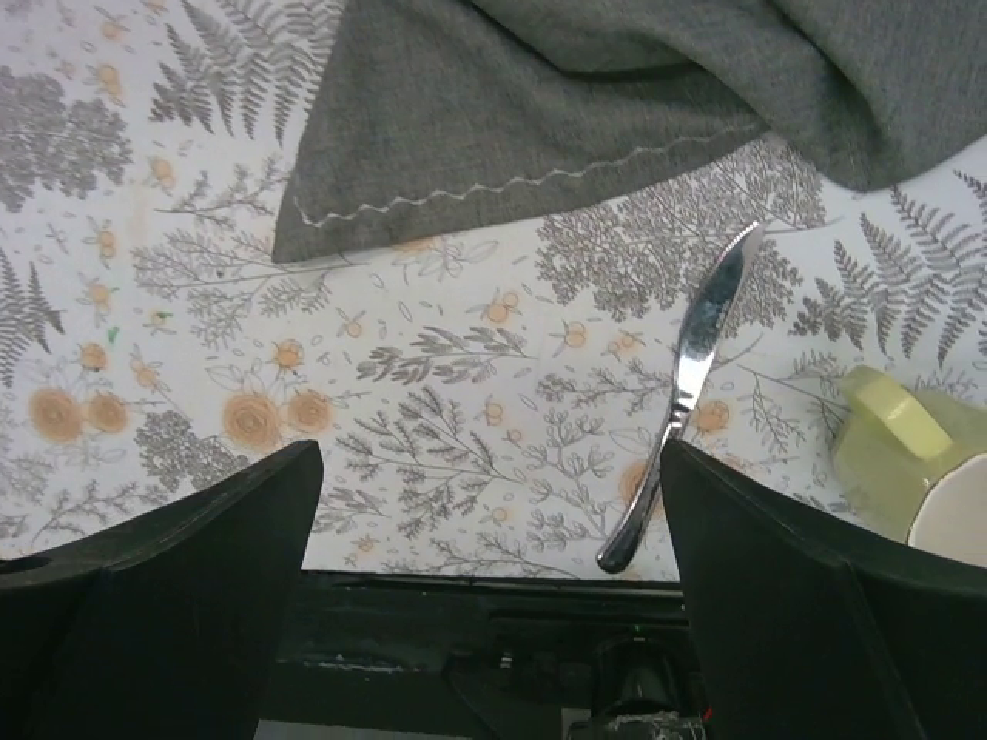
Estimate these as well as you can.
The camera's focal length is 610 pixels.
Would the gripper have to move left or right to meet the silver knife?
right
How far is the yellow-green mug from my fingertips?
19.9 centimetres
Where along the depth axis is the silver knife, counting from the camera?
35.2 centimetres
